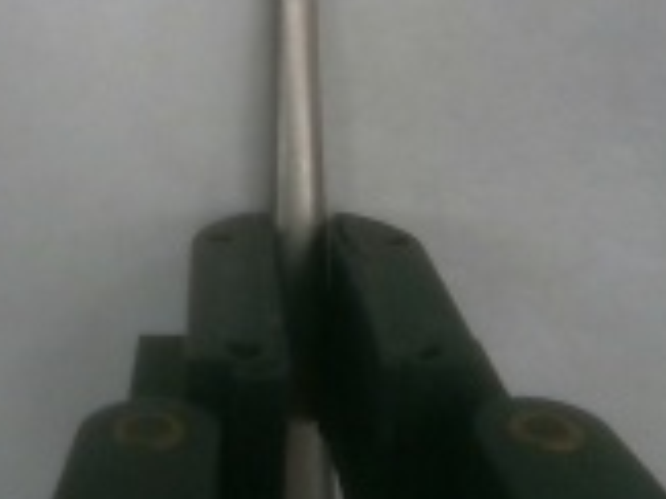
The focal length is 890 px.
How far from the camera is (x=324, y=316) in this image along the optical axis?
0.296 feet

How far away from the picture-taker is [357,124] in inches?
4.23

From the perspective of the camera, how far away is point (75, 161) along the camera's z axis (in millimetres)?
103

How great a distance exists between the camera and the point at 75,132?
10.2cm

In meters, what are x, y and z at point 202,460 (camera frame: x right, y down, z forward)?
(-0.009, 0.015, 0.063)

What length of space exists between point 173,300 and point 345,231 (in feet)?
0.089

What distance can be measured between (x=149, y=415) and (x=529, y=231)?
0.062m

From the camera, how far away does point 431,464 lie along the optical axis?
7.2cm

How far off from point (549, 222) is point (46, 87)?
0.208 ft

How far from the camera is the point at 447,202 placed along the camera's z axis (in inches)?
4.40

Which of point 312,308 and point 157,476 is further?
point 312,308

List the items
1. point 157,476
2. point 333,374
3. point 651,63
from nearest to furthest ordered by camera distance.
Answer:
point 157,476 < point 333,374 < point 651,63

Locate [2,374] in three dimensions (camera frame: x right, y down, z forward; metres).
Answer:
(-0.041, 0.015, 0.106)

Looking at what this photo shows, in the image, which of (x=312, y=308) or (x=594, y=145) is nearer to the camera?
(x=312, y=308)

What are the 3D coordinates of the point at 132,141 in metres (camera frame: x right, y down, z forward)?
(-0.024, -0.013, 0.103)

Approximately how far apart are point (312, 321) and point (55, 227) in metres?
0.035

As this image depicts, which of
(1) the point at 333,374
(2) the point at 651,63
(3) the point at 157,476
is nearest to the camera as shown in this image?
(3) the point at 157,476

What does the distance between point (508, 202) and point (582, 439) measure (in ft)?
0.158

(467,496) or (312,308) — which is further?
(312,308)

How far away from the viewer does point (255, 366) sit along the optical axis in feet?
0.229

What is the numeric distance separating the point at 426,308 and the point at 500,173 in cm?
3.9

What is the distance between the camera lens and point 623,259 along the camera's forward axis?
4.61 inches

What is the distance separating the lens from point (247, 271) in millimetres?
82
